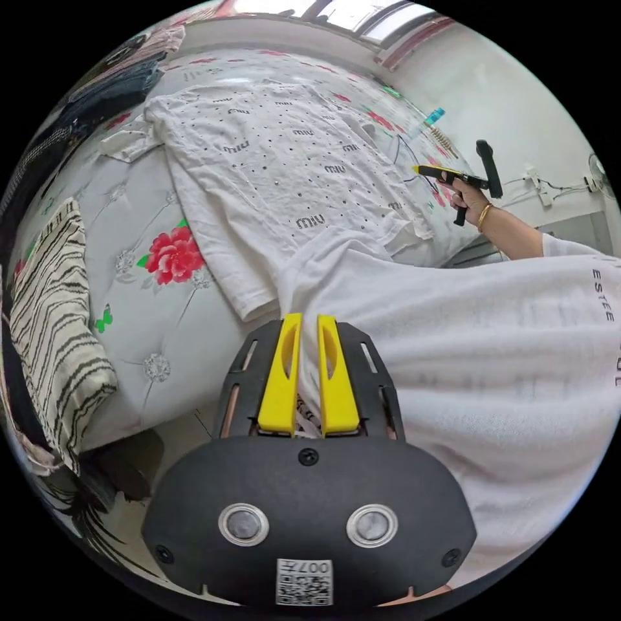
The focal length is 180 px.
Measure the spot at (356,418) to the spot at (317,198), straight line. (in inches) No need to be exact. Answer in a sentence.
They're about 13 in apart.
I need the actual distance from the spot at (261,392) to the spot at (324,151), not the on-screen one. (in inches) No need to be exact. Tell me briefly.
Somewhere around 18 in.
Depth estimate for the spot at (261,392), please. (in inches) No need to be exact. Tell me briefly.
3 in.
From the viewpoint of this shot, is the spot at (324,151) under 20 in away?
yes
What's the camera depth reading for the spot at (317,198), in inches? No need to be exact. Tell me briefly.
Around 11 in.
